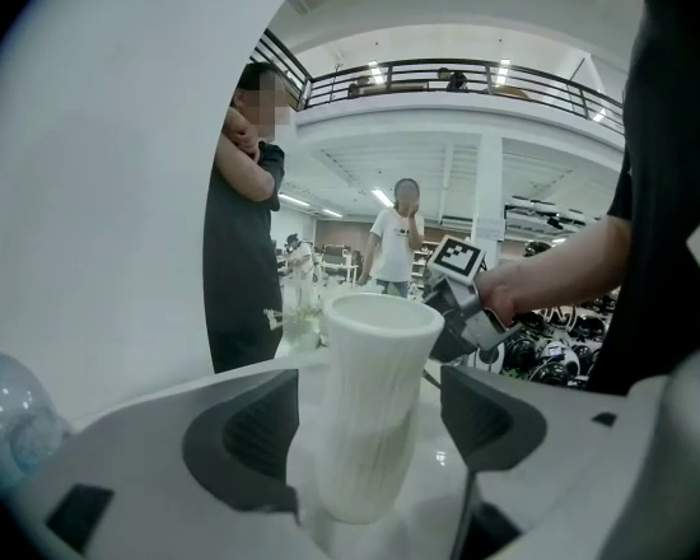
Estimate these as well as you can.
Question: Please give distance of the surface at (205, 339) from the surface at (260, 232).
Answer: About 33.4 cm apart.

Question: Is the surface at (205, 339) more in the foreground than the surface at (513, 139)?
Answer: yes

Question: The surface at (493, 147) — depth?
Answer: About 149.9 cm from the camera.

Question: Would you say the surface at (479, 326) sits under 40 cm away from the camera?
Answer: yes

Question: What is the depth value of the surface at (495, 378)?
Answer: About 5.8 cm from the camera.

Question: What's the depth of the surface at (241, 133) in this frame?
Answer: Estimated at 40.6 cm.

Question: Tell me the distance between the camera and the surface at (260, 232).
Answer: Roughly 55.6 cm from the viewpoint.

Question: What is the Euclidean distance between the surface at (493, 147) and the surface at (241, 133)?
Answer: Around 243.5 cm, point to point.

